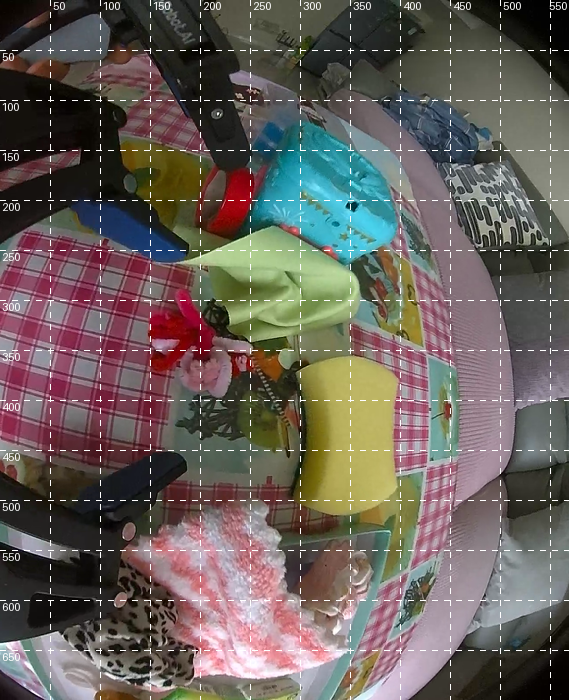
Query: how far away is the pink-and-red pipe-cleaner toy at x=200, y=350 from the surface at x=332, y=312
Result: 3.4 inches
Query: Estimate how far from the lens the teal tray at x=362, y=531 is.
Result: 5.3 inches
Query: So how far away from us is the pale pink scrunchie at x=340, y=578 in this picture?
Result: 4.1 inches
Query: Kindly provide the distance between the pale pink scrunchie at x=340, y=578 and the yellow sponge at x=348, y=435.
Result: 3.4 inches
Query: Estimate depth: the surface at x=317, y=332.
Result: 7.5 inches
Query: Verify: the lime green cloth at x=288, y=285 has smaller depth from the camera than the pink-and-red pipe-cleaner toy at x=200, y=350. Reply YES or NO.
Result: NO
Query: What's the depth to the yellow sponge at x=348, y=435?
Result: 5.7 inches
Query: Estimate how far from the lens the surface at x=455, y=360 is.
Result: 11.6 inches
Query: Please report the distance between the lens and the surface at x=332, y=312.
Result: 6.4 inches
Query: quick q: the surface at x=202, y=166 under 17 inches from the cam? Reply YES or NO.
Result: YES
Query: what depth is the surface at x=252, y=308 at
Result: 5.7 inches
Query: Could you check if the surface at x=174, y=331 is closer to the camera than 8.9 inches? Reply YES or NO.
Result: YES
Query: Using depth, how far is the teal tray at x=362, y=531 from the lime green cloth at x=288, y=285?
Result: 6.3 inches
